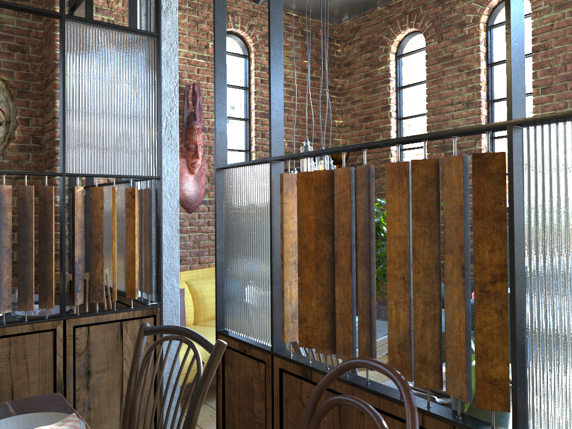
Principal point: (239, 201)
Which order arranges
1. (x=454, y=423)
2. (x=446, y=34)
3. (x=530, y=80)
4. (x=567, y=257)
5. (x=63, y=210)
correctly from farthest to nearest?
1. (x=446, y=34)
2. (x=530, y=80)
3. (x=63, y=210)
4. (x=454, y=423)
5. (x=567, y=257)

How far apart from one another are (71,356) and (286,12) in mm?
4127

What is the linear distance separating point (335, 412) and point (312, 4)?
4469 millimetres

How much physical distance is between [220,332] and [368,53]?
13.5 ft

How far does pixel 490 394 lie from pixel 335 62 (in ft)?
16.0

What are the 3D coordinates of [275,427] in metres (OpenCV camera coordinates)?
(0.11, 0.68, 1.50)

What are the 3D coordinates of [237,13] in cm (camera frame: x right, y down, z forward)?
(-2, -180, 469)

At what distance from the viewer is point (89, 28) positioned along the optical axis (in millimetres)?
2126

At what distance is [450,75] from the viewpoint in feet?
14.2

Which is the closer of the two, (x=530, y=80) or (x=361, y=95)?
(x=530, y=80)

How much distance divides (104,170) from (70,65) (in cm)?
46

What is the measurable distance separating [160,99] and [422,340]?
5.34 ft

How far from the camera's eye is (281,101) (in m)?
1.54

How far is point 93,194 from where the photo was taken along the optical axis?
213 cm

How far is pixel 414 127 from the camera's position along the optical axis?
4.78 meters

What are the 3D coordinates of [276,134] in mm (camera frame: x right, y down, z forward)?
(114, -209, 1524)

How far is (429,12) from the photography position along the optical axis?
14.8ft

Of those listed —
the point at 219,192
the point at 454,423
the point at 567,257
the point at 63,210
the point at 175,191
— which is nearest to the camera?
the point at 567,257

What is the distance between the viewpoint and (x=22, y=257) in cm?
196

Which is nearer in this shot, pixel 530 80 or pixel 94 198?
pixel 94 198

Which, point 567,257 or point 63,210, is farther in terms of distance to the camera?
point 63,210

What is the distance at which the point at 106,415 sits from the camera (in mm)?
2124

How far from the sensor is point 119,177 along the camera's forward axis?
2.17 metres
